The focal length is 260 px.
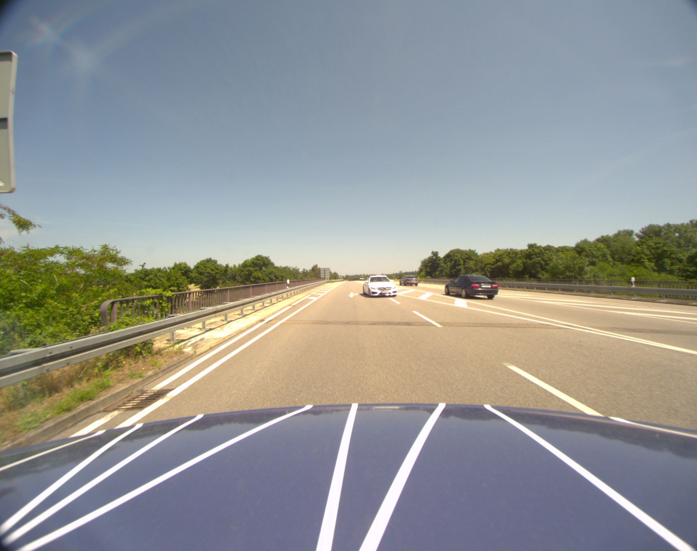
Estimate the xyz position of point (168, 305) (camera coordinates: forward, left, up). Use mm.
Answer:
(7093, 4867, -808)

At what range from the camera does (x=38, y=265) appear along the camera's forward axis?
24.8 ft

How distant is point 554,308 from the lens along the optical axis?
11.6 m

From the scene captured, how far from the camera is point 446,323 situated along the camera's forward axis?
8309mm

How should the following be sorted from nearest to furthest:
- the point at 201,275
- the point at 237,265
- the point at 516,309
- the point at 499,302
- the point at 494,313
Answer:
1. the point at 494,313
2. the point at 516,309
3. the point at 499,302
4. the point at 201,275
5. the point at 237,265

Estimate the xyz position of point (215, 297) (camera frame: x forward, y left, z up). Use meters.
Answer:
(9.74, 4.94, -0.81)

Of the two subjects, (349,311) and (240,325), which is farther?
(349,311)

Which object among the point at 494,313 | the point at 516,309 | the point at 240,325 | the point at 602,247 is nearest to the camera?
the point at 240,325

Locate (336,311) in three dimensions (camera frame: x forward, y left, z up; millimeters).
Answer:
(11677, 522, -1647)

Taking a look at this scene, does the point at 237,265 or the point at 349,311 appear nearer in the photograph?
the point at 349,311

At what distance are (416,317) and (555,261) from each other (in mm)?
50698

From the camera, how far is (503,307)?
1197 cm

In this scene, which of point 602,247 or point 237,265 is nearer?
point 602,247

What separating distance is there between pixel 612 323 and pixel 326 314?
970cm

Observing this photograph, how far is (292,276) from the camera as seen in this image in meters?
66.5

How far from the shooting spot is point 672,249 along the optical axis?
50.6m

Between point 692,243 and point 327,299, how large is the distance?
81.6 metres

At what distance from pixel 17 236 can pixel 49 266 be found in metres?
1.31

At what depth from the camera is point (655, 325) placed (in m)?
7.54

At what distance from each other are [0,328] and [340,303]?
11.3 meters

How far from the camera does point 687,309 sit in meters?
11.9

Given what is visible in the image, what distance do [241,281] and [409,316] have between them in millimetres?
73120

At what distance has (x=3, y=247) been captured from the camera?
766 centimetres
